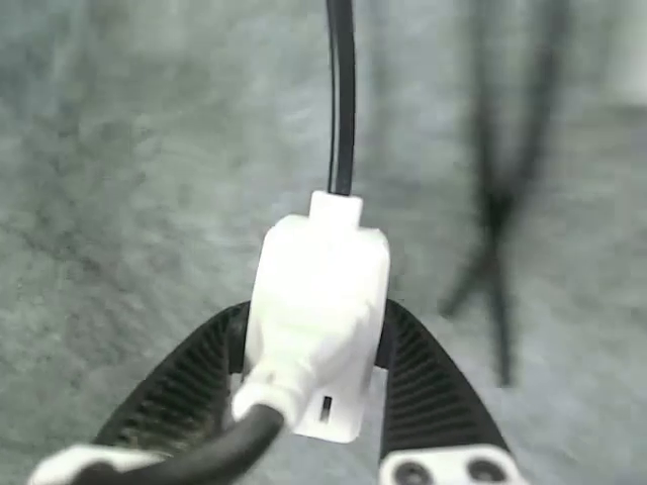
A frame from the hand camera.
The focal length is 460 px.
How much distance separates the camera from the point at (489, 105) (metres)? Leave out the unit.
0.134
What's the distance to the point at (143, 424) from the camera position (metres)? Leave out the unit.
0.083
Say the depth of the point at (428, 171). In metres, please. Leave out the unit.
0.141
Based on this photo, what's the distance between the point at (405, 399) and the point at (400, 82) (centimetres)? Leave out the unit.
8.9
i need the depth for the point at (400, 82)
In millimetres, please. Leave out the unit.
135
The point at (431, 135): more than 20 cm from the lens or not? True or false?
false
